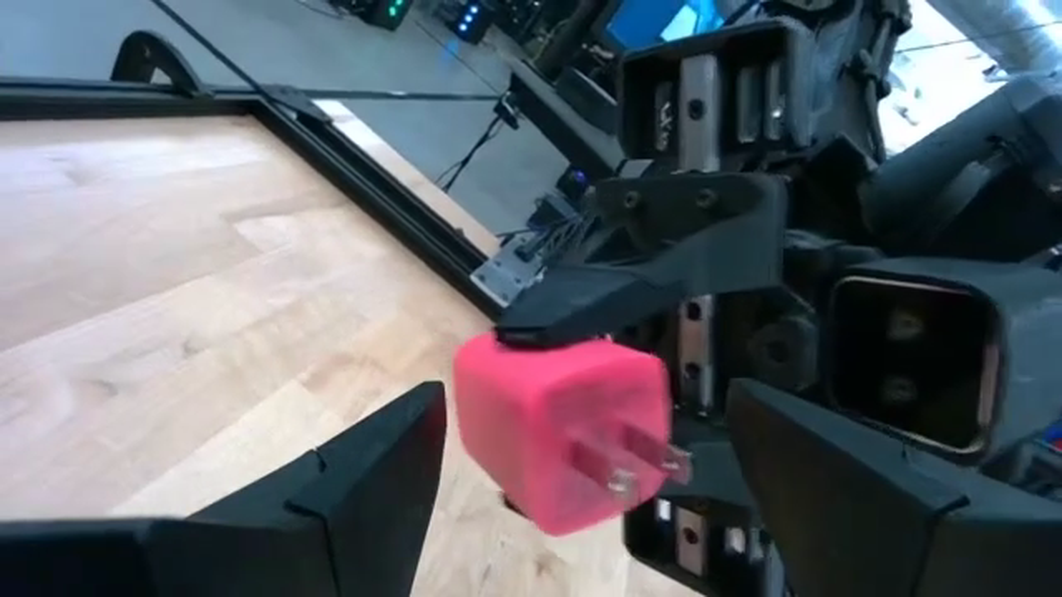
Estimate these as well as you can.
1. need width of the adapter
(Unit: inches)
1.9 inches
2. How far off is the adapter from whoever took this picture in inches?
4.1 inches
